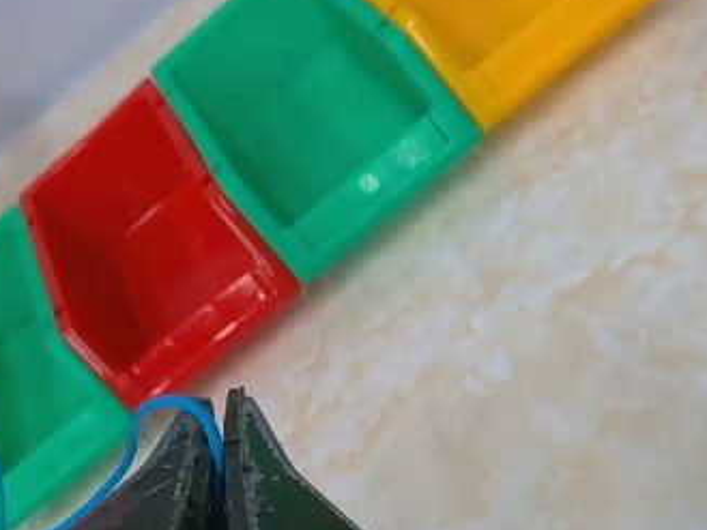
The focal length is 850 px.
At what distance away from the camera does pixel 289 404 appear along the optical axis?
0.45 meters

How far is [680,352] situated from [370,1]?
234mm

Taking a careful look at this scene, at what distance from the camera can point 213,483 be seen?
0.10m

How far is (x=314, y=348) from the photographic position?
1.519 feet

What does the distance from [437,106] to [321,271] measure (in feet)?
0.34

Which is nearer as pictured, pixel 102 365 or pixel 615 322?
pixel 615 322

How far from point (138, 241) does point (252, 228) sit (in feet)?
0.54

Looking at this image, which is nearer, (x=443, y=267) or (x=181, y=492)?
(x=181, y=492)

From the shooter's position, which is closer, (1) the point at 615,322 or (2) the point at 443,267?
(1) the point at 615,322

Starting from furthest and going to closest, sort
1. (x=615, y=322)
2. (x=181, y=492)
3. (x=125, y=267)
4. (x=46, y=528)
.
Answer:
(x=125, y=267) → (x=46, y=528) → (x=615, y=322) → (x=181, y=492)

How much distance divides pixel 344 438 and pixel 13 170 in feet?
1.49

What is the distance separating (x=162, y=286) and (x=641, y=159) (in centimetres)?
29.5

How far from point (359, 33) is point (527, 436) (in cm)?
23.8

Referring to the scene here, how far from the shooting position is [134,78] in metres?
0.69

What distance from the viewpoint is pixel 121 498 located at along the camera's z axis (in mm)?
93

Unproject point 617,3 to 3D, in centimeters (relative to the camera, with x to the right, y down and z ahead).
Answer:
(12.8, -12.9, 43.8)

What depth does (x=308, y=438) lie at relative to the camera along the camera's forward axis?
0.44 metres

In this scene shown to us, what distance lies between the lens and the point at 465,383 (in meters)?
0.41

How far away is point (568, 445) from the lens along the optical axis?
0.37 meters

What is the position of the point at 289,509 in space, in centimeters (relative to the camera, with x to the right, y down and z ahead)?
(-0.7, 2.7, 9.2)

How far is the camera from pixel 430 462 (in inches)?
15.67

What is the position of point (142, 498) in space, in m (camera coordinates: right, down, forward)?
(-0.024, 0.027, 0.094)

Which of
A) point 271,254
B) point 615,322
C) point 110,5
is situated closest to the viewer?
point 615,322
